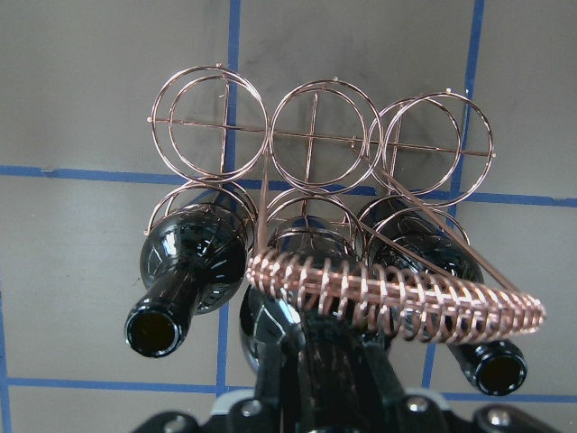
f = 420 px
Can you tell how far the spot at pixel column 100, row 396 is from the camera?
~47.5 cm
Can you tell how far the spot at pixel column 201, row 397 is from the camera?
~48.1 cm
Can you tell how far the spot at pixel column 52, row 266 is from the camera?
~44.2 cm
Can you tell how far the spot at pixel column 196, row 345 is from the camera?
~46.7 cm
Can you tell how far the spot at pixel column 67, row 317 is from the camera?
~45.5 cm
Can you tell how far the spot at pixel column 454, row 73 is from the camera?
~41.7 cm
